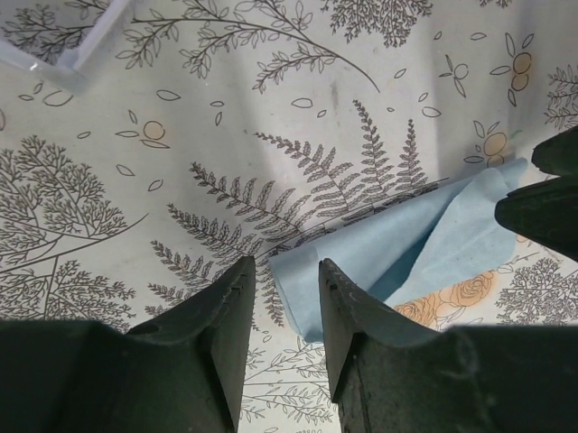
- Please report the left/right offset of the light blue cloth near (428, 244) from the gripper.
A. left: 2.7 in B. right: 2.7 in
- B.
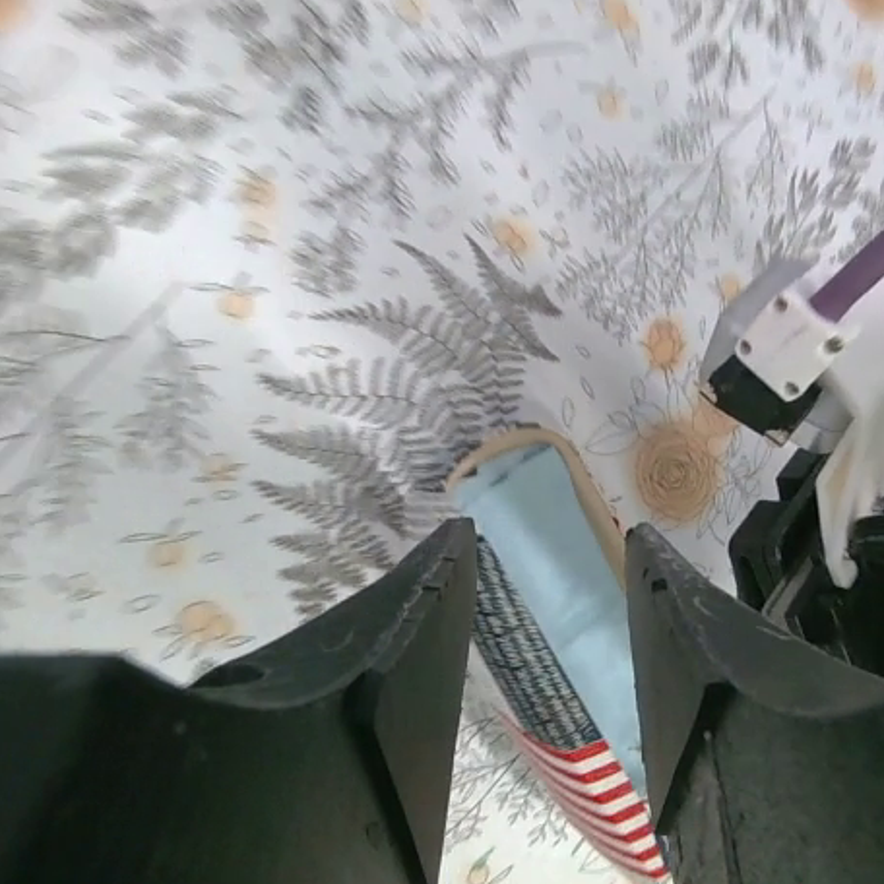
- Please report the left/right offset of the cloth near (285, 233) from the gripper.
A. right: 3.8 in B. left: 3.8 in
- B.
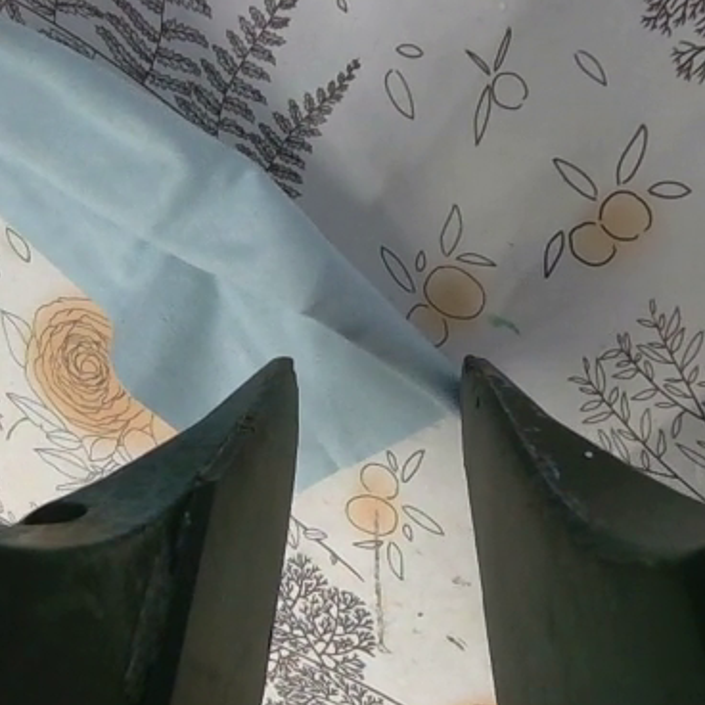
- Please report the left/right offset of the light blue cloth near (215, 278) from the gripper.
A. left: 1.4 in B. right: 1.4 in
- A.
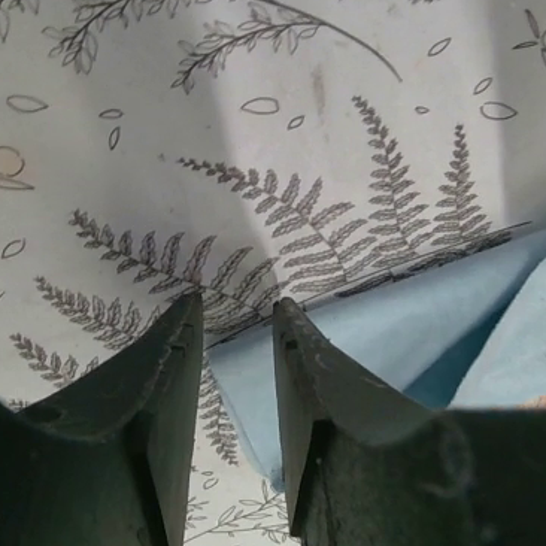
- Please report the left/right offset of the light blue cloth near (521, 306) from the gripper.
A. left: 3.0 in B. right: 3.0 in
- B.
